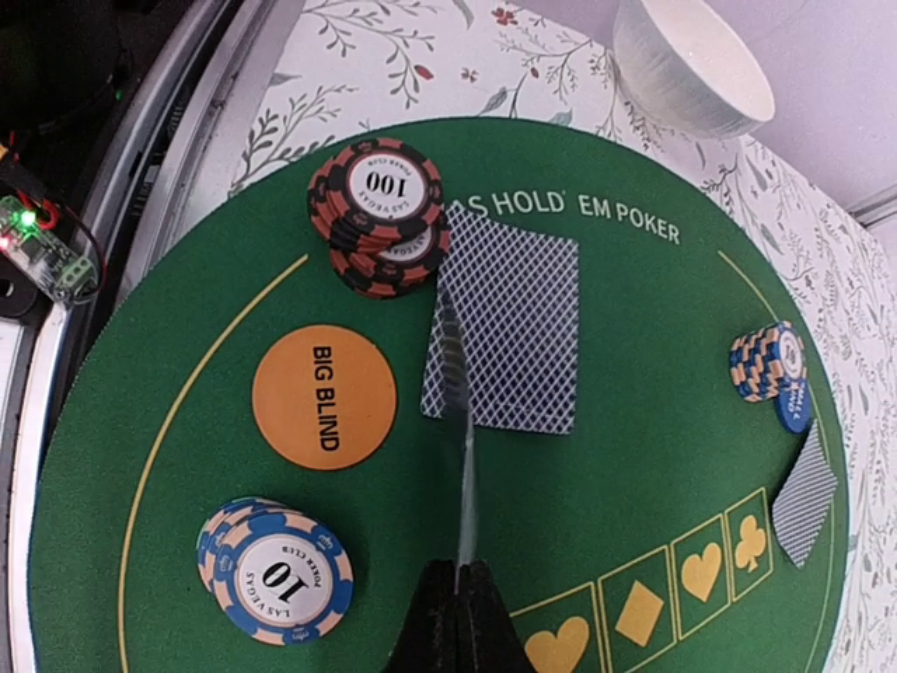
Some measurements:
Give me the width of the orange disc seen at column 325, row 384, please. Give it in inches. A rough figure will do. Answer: Around 2 inches.
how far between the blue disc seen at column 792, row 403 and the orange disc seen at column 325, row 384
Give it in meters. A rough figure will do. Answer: Around 0.28 meters.
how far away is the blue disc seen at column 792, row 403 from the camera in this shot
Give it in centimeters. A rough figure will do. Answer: Around 25 centimeters.
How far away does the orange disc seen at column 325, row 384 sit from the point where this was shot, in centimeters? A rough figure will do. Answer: Around 15 centimeters.
